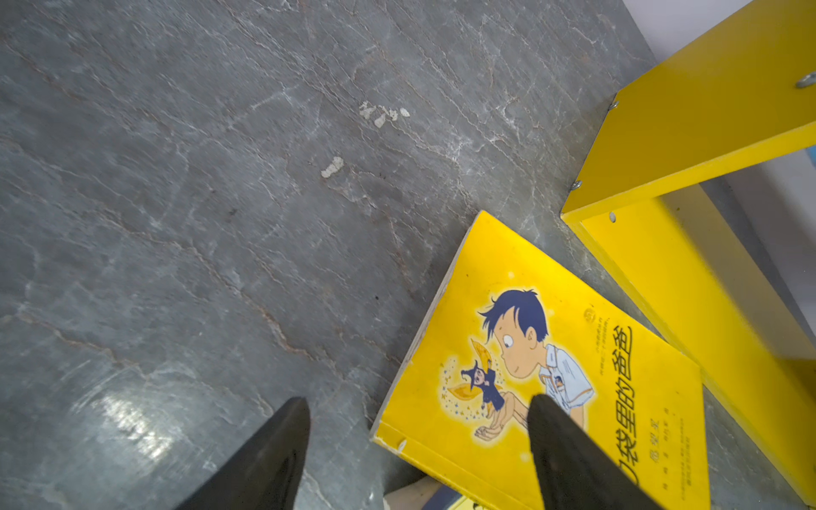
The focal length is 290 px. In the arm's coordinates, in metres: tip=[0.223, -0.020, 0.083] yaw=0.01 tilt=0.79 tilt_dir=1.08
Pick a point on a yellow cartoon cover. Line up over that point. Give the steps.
Yellow cartoon cover: pixel (519, 333)
Spot straight below the gripper: (351, 374)
Gap right in the picture ≈ 0.103 m
Gap up in the picture ≈ 0.019 m
Picture right, in the arm's axes = (cos(yaw), sin(yaw)) = (cos(0.01), sin(0.01)) = (1.000, 0.010)
Picture up, in the arm's axes = (-sin(yaw), cos(yaw)) = (-0.010, 1.000)
Move = gap right × picture right + gap up × picture up = 0.103 × (1.000, 0.010) + 0.019 × (-0.010, 1.000) = (0.103, 0.020) m
Target = tip + move = (0.223, -0.020) + (0.103, 0.020) = (0.326, 0.000) m
Distance to move = √(0.103² + 0.020²) = 0.105 m
Lined up before the move (within 0.02 m)? 0.105 ≥ 0.02, so no
